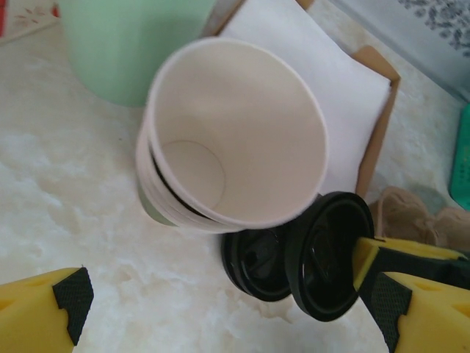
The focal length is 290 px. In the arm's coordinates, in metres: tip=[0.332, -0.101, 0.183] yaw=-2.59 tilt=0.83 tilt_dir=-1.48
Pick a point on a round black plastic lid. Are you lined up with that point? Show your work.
Round black plastic lid: at (330, 253)
Where the gripper would land if lowered straight down: (142, 268)
Offset right in the picture ≈ 0.124 m
Offset up in the picture ≈ 0.013 m
Picture right, in the arm's axes = (cos(yaw), sin(yaw)) = (cos(-2.59), sin(-2.59)) = (-0.852, -0.524)
Picture up, in the arm's axes = (-sin(yaw), cos(yaw)) = (0.524, -0.852)
Move = offset right × picture right + offset up × picture up = 0.124 × (-0.852, -0.524) + 0.013 × (0.524, -0.852) = (-0.099, -0.076) m
New position = tip + move = (0.332, -0.101) + (-0.099, -0.076) = (0.233, -0.177) m
Length of the move = √((-0.099)² + (-0.076)²) = 0.125 m
Lined up (within 0.02 m)? 0.125 ≥ 0.02, so no
